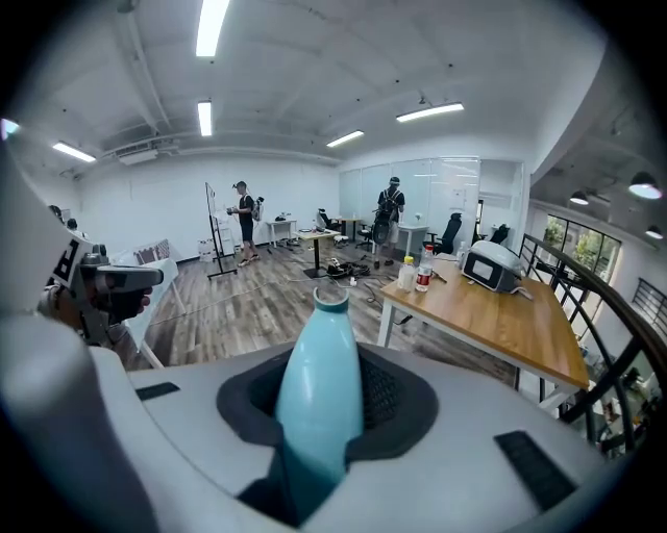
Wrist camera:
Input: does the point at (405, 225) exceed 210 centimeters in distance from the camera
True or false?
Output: True.
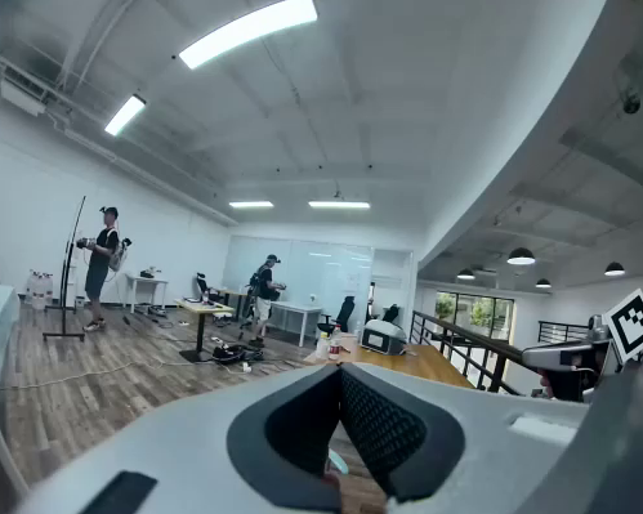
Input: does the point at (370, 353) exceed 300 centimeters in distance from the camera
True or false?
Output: False.
